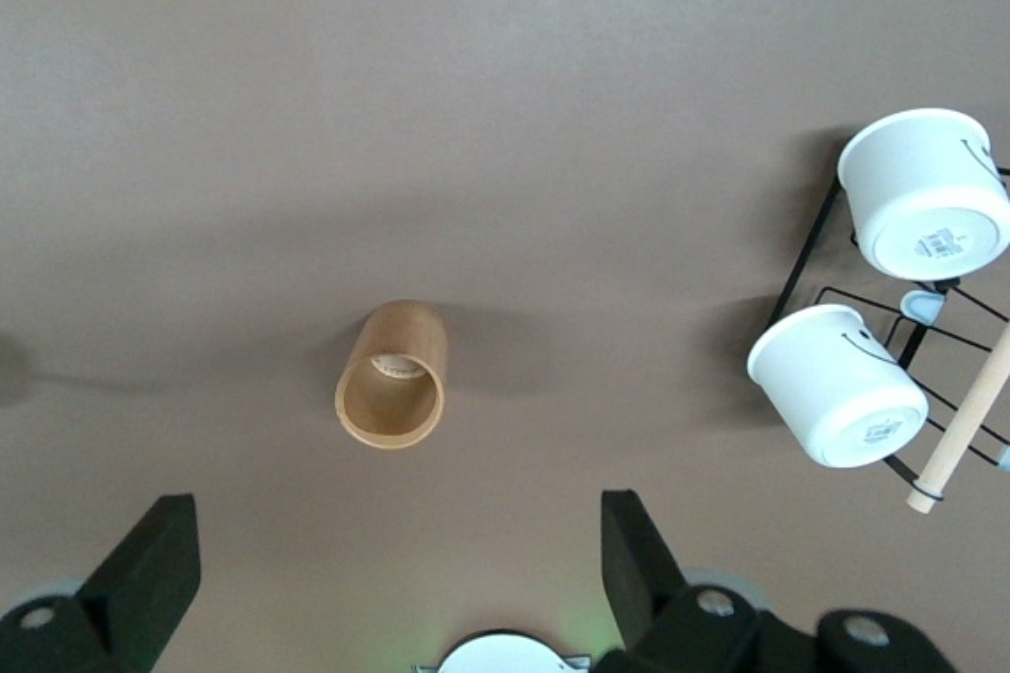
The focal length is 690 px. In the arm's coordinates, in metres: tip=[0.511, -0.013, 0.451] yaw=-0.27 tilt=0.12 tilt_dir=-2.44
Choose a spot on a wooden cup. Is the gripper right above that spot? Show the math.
Wooden cup: pixel (390, 388)
Spot straight below the gripper: (465, 208)
Error right in the picture ≈ -0.062 m
Error up in the picture ≈ -0.147 m
Picture right, in the arm's axes = (cos(yaw), sin(yaw)) = (cos(-0.27), sin(-0.27)) = (0.964, -0.267)
Picture up, in the arm's axes = (-sin(yaw), cos(yaw)) = (0.267, 0.964)
Move = error right × picture right + error up × picture up = -0.062 × (0.964, -0.267) + (-0.147) × (0.267, 0.964) = (-0.099, -0.125) m
Target = tip + move = (0.511, -0.013) + (-0.099, -0.125) = (0.412, -0.138) m
Length of the move = √((-0.099)² + (-0.125)²) = 0.159 m
Lined up (within 0.02 m)? 0.159 ≥ 0.02, so no
